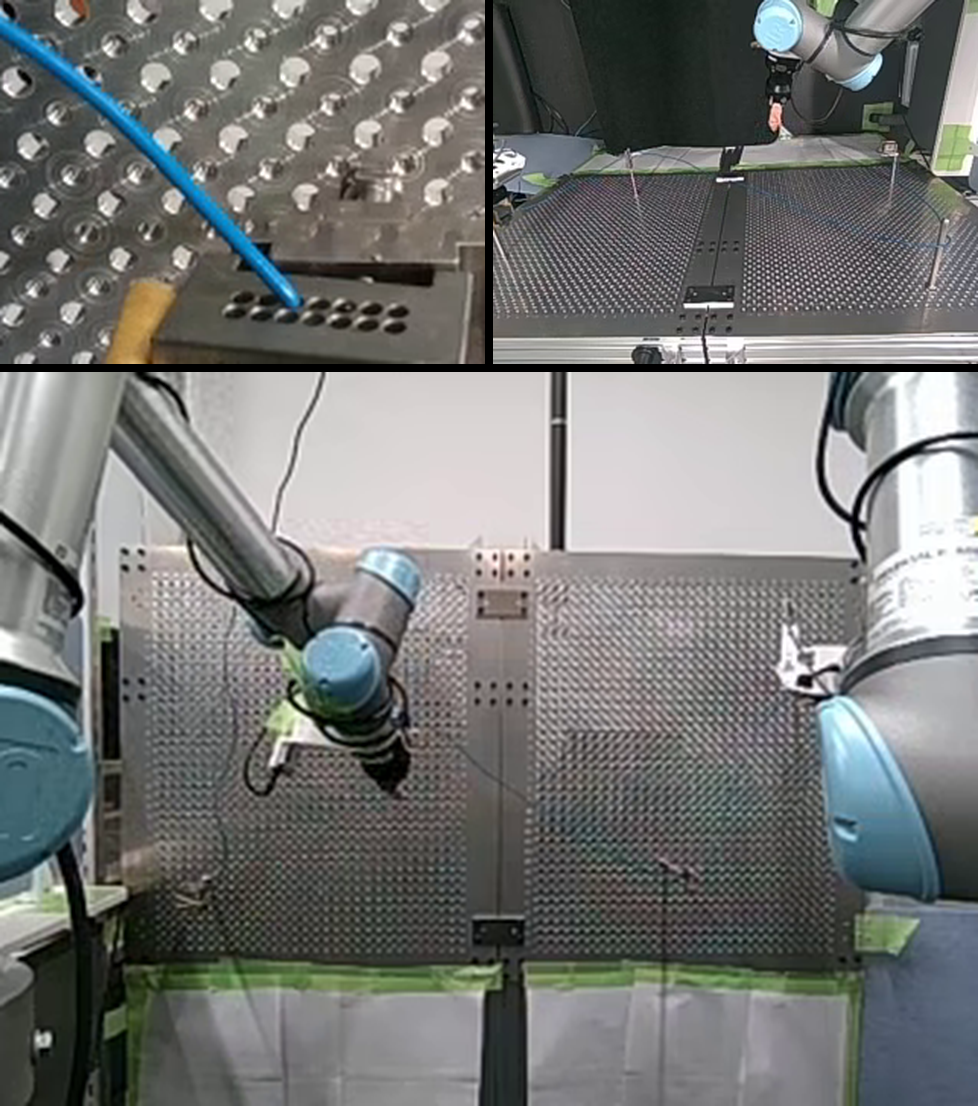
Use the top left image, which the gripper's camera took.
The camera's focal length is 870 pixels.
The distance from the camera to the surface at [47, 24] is twenty-five centimetres.
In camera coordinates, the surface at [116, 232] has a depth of twenty-eight centimetres.
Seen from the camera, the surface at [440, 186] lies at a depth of twenty-six centimetres.
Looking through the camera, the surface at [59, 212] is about twenty-eight centimetres away.
